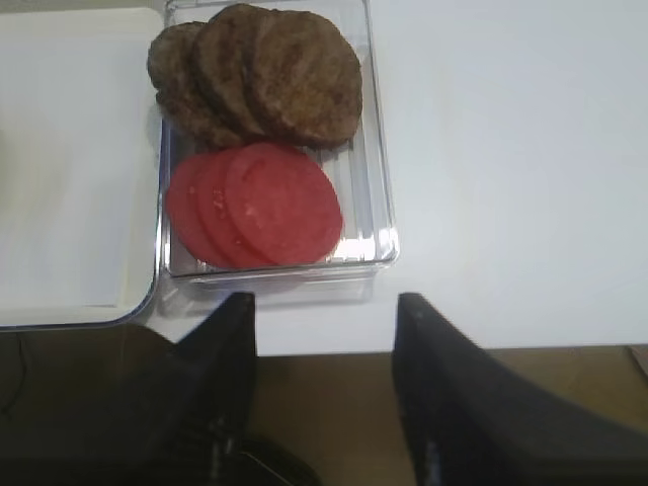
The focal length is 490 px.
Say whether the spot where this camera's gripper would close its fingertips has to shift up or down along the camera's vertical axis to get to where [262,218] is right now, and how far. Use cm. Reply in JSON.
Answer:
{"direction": "up", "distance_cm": 3.1}

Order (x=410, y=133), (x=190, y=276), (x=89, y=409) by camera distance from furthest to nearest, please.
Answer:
(x=410, y=133)
(x=190, y=276)
(x=89, y=409)

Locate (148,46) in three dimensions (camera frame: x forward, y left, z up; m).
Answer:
(0.371, 0.133, 0.135)

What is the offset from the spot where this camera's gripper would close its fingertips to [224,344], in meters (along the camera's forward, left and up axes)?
(-0.033, 0.018, 0.004)

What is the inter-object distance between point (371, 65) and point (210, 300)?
186 millimetres

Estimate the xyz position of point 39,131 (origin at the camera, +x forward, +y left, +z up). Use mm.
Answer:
(351, 202, 68)

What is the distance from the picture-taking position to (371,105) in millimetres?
353

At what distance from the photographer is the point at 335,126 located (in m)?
0.33

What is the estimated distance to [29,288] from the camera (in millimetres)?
317

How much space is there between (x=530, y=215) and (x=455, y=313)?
0.09 metres

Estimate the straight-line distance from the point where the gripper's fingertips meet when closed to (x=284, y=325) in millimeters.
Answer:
195

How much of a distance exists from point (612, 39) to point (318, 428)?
0.76 meters

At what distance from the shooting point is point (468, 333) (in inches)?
12.24

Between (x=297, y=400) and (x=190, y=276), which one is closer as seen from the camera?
(x=190, y=276)

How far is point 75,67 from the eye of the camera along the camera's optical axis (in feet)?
1.20

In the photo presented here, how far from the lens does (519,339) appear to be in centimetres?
31.0

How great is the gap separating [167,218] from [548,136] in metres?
0.26

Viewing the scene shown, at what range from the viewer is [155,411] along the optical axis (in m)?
0.07

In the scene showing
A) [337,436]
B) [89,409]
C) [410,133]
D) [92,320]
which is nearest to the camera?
[89,409]

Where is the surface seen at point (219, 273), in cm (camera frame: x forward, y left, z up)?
(27.0, 5.9, -2.5)

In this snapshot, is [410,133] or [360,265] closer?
[360,265]

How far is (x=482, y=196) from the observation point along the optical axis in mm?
338

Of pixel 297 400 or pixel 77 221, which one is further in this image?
pixel 297 400

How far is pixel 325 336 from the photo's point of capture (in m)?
0.31

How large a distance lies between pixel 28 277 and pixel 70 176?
72 millimetres

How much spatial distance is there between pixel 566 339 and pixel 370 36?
232mm

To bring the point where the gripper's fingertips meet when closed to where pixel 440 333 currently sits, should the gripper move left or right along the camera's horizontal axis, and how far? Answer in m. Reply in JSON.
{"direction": "right", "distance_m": 0.022}
